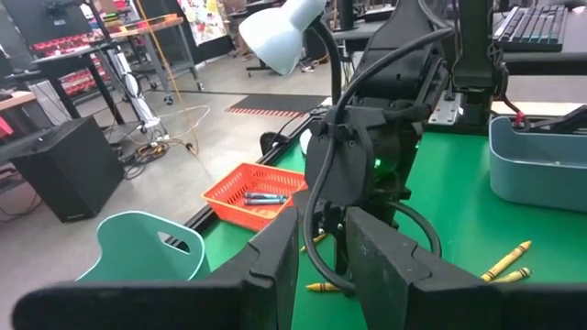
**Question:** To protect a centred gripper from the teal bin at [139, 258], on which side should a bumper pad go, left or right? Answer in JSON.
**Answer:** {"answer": "left"}

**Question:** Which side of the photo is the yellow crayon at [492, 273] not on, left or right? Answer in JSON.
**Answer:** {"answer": "left"}

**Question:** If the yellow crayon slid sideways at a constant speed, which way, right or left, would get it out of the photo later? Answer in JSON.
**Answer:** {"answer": "left"}

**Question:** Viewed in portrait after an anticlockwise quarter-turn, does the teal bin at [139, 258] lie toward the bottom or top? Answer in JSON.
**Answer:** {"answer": "bottom"}

